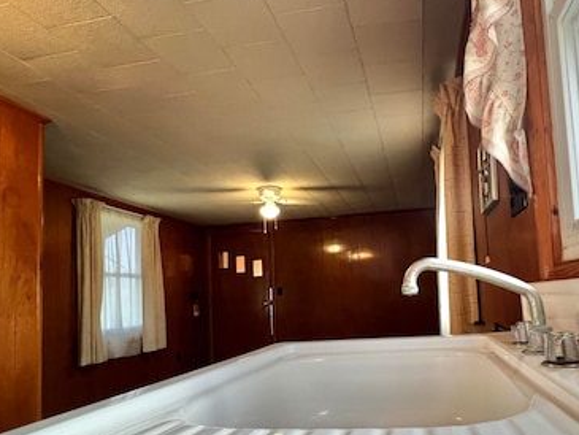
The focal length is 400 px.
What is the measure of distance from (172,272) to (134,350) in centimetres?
113

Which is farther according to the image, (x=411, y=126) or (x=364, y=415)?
(x=411, y=126)

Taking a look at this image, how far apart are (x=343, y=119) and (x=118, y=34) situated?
49.0 inches

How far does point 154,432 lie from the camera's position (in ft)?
1.49

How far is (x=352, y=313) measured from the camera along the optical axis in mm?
4948

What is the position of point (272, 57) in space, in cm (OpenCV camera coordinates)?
(-5, -71, 197)

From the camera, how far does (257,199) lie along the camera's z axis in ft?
14.3

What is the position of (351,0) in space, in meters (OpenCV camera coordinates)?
(0.25, -0.80, 1.60)

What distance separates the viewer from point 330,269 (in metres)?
5.16

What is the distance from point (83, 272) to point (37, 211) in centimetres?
167

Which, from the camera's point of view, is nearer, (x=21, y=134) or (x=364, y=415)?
(x=364, y=415)

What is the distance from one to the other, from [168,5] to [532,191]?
57.8 inches

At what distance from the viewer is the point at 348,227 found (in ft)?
17.0

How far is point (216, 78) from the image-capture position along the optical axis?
2155mm

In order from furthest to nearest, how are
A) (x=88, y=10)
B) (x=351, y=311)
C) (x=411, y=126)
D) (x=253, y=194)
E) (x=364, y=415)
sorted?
(x=351, y=311), (x=253, y=194), (x=411, y=126), (x=88, y=10), (x=364, y=415)

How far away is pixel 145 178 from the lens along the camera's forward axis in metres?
3.74

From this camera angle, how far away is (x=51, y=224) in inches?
150

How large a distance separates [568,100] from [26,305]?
260 cm

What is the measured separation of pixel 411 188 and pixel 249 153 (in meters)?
1.76

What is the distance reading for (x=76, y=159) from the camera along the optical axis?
3.33 metres

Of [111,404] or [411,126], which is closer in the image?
[111,404]

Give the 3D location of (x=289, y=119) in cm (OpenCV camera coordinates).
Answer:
(3, -58, 257)

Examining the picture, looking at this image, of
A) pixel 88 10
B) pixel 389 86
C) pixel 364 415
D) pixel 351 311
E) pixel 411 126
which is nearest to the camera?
pixel 364 415
